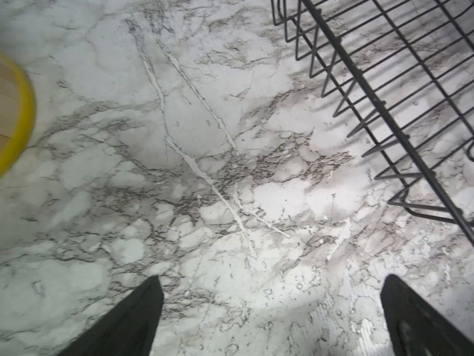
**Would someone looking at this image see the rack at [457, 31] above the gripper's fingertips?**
Yes.

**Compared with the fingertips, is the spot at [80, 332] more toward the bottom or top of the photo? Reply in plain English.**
The spot at [80, 332] is nearer the bottom of the photo than the fingertips.

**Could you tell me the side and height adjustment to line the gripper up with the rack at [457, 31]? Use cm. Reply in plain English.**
26.2 cm right and 9.7 cm up should do it.

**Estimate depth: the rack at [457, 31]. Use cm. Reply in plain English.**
I'd estimate 30.8 cm.

